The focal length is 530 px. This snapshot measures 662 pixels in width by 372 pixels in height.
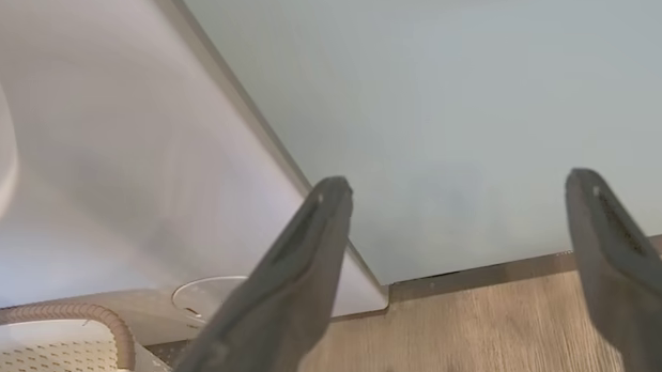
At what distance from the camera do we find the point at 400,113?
27.9cm

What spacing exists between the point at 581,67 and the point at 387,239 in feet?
0.651

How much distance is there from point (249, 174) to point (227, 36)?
0.107 metres

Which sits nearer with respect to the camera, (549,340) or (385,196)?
(385,196)

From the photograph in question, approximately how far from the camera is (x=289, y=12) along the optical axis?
23.0 cm

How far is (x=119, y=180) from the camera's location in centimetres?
34.2

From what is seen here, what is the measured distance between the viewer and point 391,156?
311 millimetres

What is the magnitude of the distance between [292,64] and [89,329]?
0.328 m

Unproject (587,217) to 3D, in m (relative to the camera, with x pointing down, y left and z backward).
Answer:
(0.006, -0.042, -0.080)

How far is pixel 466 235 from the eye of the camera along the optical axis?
1.260 ft

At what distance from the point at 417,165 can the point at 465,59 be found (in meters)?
0.088

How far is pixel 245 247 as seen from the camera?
0.407 meters

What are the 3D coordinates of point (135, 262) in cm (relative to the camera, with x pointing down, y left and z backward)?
(5.3, 13.6, -42.8)

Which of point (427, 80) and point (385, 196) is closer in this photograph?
point (427, 80)

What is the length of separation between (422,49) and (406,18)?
0.020 metres

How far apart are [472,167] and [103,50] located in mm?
202

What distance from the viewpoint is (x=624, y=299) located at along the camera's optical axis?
7.0 centimetres

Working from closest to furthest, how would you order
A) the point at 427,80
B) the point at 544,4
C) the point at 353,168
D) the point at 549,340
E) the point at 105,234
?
the point at 544,4
the point at 427,80
the point at 353,168
the point at 105,234
the point at 549,340

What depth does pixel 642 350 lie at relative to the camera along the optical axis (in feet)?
0.216

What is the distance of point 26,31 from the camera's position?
0.253 meters

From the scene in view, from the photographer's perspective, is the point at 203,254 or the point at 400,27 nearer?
the point at 400,27

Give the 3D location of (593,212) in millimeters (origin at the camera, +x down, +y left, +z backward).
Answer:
(5, -42, -79)

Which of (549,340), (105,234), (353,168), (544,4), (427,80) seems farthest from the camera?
(549,340)
